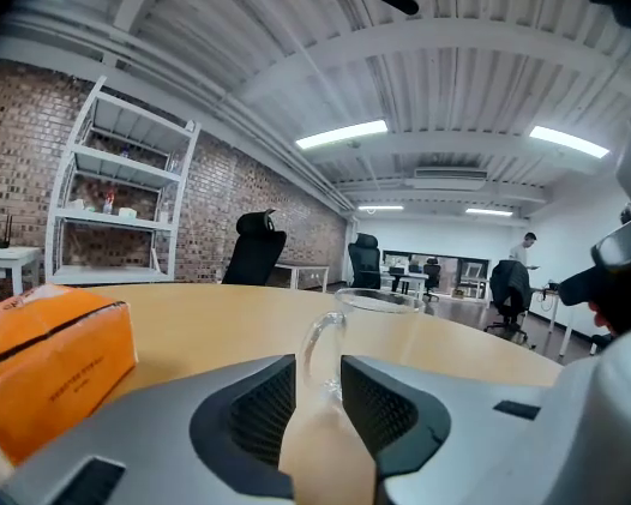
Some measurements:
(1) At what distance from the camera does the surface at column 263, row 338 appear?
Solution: Roughly 10.6 in
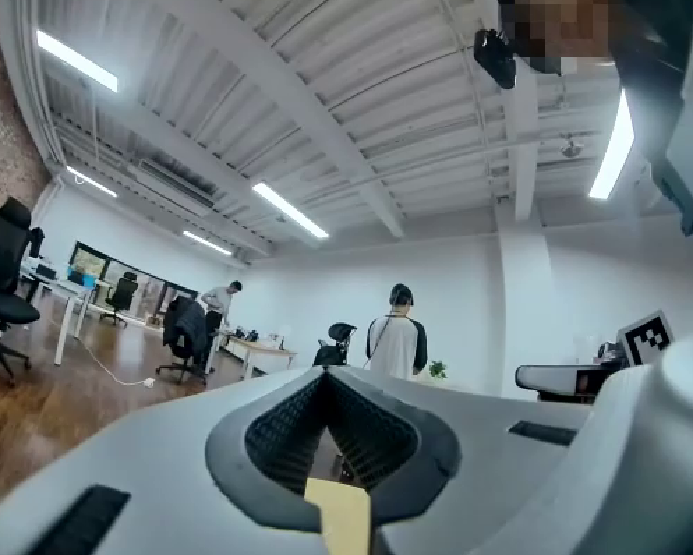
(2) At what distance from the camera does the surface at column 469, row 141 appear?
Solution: Roughly 65.6 in
